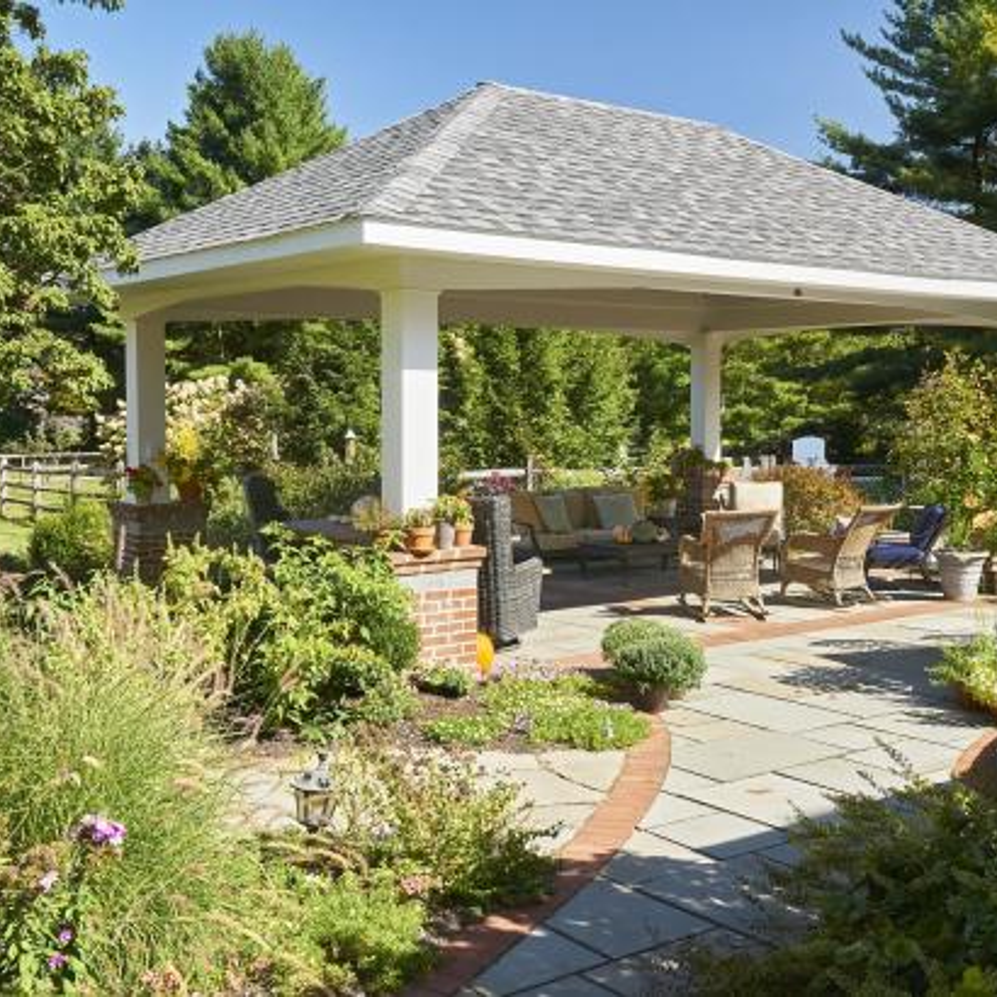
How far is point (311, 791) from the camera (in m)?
4.53
